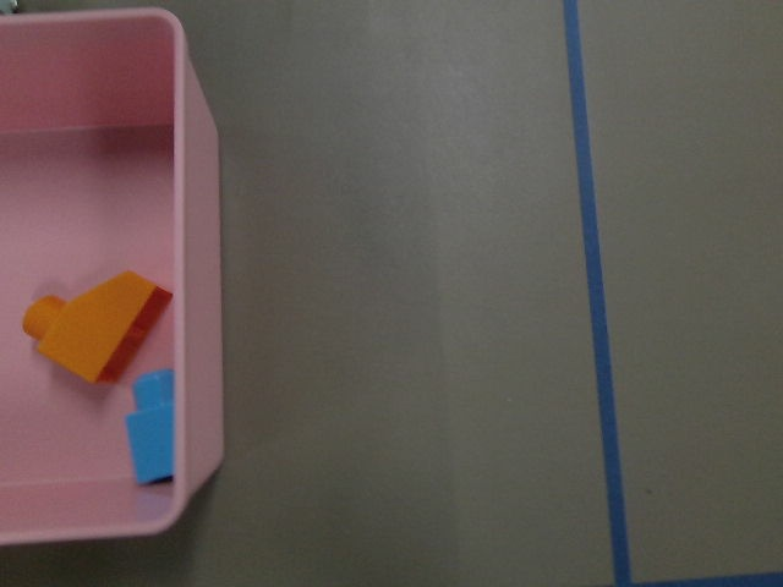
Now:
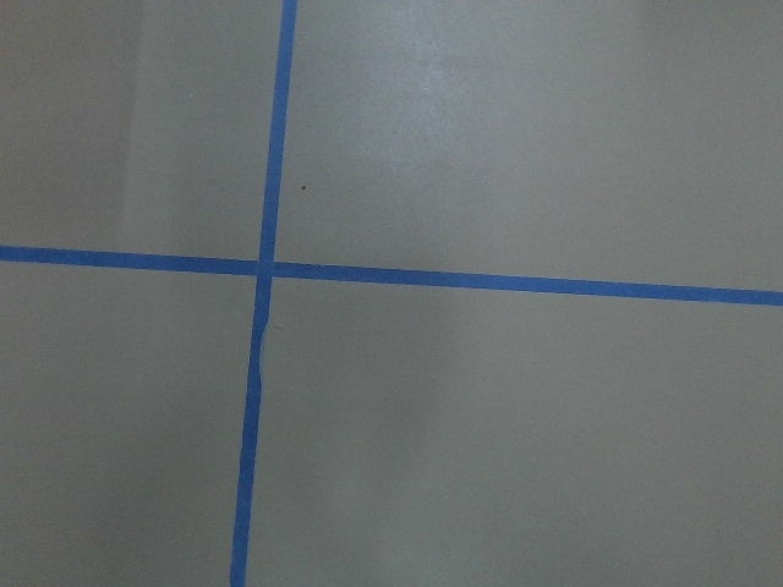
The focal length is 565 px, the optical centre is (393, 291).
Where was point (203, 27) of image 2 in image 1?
[508, 318]
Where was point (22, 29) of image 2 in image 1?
[315, 347]
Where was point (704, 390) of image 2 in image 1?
out of view
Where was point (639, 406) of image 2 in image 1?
out of view
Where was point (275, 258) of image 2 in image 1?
[632, 581]
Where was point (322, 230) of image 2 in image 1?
[677, 539]
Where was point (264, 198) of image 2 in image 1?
[609, 511]
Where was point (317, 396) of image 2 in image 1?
out of view
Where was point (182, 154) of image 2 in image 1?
[513, 471]
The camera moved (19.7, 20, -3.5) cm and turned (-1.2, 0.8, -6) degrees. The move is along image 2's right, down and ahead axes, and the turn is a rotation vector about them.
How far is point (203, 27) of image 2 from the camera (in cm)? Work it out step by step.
Same point in image 1: (508, 318)
Lens distortion: small
Without the rotation = (508, 318) rotated by (1.2, -0.8, 6) degrees = (497, 318)
Disparity in x = 497 - 203 = 294 px
Pixels from centre = 497 - 393 = 104 px
Depth = (focal length * move right - pixels from centre * move ahead) / disparity = (565 * 19.7 - 104 * (-3.5)) / 294 = (11130.5 - (-364)) / 294 = 11494.5 / 294 = 39.1 cm
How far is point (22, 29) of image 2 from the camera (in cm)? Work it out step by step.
Same point in image 1: (315, 347)
Lens distortion: small
Without the rotation = (315, 347) rotated by (1.2, -0.8, 6) degrees = (302, 326)
Disparity in y = 326 - 29 = 297 px
Pixels from centre = 326 - 291 = 35 px
Depth = (focal length * move down - pixels from centre * move ahead) / disparity = (565 * 20 - 35 * (-3.5)) / 297 = (11300 - (-122.5)) / 297 = 11422.5 / 297 = 38.5 cm
